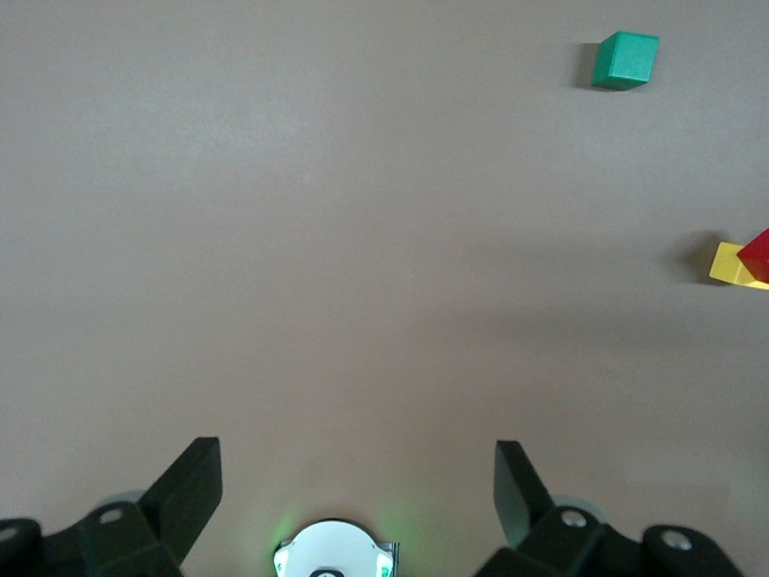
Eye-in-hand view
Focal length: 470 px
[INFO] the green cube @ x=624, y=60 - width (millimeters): 66
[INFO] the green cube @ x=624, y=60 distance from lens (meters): 0.538
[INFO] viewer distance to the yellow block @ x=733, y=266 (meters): 0.605
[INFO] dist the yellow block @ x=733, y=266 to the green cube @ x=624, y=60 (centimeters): 30.3
